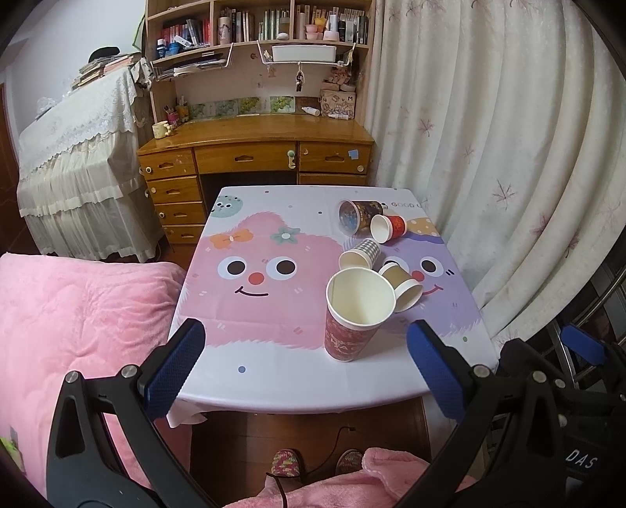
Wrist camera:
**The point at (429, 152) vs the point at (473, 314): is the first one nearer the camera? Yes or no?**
No

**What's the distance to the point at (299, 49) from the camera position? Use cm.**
98.4

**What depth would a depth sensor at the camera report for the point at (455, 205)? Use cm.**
66.0

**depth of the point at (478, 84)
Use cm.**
40.8

